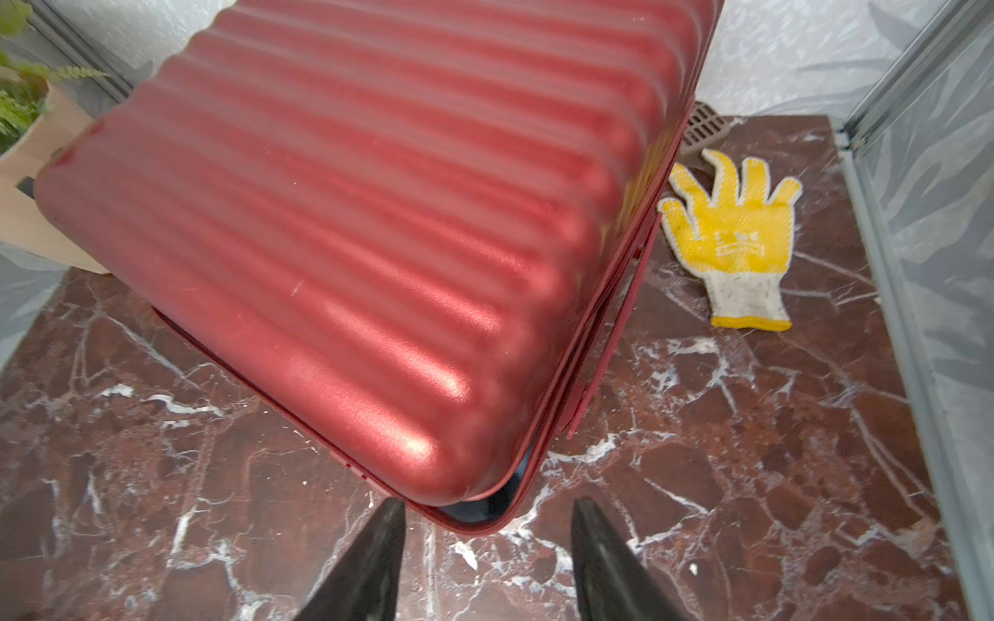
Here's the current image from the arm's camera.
- Fingertips to the suitcase at pixel column 367, row 190, what's the distance? (Unit: millimetres)
- approx 161 mm
